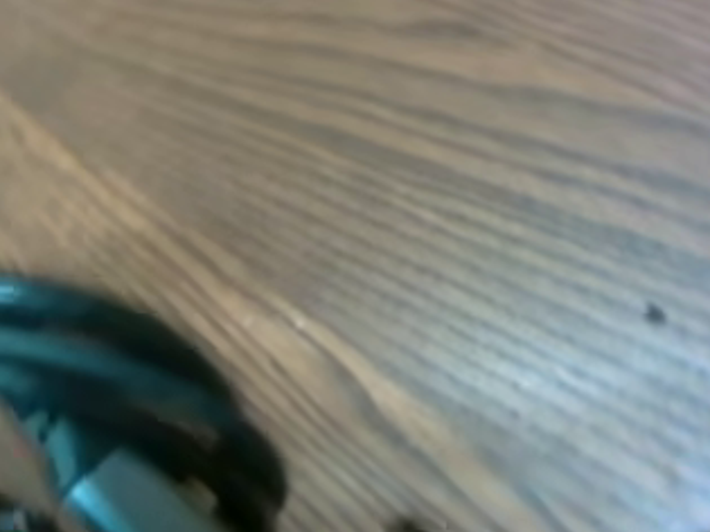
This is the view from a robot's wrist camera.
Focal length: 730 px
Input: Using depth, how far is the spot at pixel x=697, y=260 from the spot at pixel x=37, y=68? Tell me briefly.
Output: 11.0 inches or so.
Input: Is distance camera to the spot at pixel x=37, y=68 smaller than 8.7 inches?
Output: no
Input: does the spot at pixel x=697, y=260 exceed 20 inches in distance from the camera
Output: no
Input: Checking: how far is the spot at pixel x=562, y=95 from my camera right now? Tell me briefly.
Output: Depth: 10.1 inches.
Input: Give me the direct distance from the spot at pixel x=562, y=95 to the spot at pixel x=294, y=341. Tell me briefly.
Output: It's about 4.8 inches.
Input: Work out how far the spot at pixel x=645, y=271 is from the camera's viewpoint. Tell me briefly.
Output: 9.2 inches from the camera.
